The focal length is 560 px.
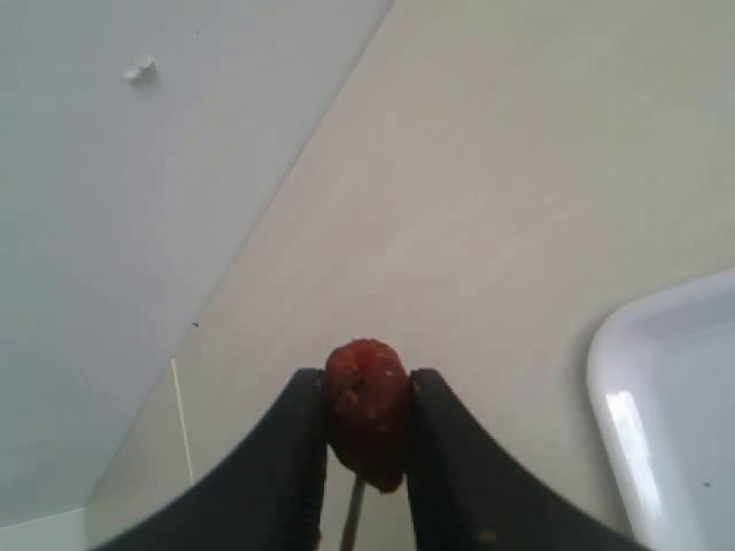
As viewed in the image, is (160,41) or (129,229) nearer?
(160,41)

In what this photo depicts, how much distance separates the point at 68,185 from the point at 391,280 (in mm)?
232

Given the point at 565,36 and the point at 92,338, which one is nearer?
the point at 565,36

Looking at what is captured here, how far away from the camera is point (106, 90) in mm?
324

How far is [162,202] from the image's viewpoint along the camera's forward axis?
0.44 metres

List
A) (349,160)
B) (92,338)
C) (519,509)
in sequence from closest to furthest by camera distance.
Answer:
(519,509), (349,160), (92,338)

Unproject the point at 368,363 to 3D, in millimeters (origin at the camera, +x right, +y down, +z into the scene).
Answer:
(0, 22, 111)

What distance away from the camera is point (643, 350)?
0.651ft

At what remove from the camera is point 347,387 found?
108 millimetres

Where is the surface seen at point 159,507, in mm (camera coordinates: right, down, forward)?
(-301, 372, 832)

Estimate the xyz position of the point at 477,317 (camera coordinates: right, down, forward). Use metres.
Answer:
(0.054, 0.031, 0.273)

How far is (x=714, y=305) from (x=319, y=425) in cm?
14.0

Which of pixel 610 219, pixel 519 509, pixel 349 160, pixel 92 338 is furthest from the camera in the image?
pixel 92 338

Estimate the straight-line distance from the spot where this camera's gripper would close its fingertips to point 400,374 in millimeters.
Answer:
14

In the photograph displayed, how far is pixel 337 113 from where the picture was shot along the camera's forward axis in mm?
377

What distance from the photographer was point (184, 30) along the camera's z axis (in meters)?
0.30

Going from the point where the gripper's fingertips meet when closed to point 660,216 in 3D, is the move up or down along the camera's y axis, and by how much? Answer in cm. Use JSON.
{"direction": "up", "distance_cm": 4.4}

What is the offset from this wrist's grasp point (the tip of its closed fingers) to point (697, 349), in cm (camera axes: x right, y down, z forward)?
(10.8, -0.1, 6.5)

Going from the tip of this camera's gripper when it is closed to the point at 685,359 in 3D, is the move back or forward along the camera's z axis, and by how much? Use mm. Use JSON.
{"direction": "forward", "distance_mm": 68}

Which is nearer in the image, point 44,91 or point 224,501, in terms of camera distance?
point 224,501

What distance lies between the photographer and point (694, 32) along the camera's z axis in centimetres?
18.5

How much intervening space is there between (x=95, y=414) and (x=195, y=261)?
18.98 inches

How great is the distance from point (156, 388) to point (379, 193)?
621 millimetres

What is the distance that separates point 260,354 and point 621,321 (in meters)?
0.36

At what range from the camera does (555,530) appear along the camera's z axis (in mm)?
64

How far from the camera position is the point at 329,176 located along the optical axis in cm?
38.9

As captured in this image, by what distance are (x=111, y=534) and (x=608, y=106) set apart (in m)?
1.26
